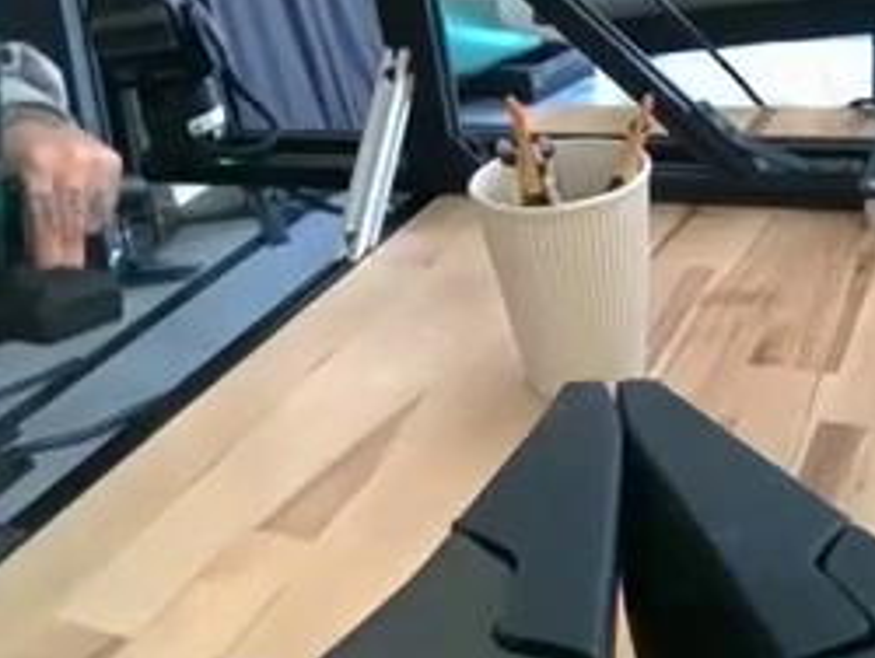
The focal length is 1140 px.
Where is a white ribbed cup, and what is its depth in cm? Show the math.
Position in the image: (565, 246)
Endpoints: (497, 279), (648, 248)
Apparent size = √((648 - 497)² + (279 - 248)²) = 154 px
Actual size ≈ 6.9 cm
Depth = focal length × actual size / apparent size = 1140 × 6.9 / 154 = 51.1 cm
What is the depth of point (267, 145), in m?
0.917
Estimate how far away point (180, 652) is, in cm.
42.5
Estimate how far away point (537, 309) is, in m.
0.515
